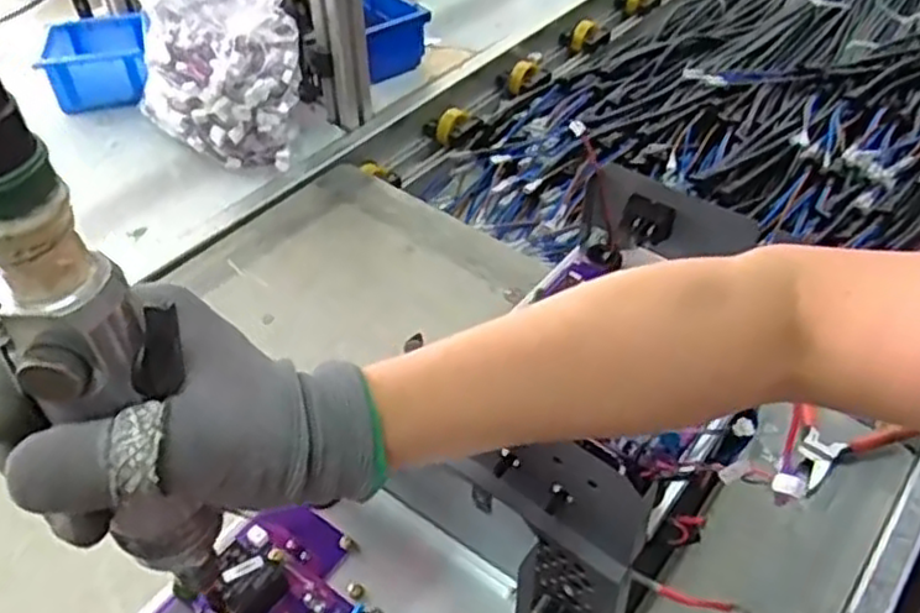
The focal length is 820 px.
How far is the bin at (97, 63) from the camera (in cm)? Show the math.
Opposite edges: (35, 65), (145, 65)
Actual size ~ 13.2 cm
Size in pixels = 145 - 35 = 110 px
Depth = focal length * actual size / size in pixels = 820 * 13.2 / 110 = 98.4 cm
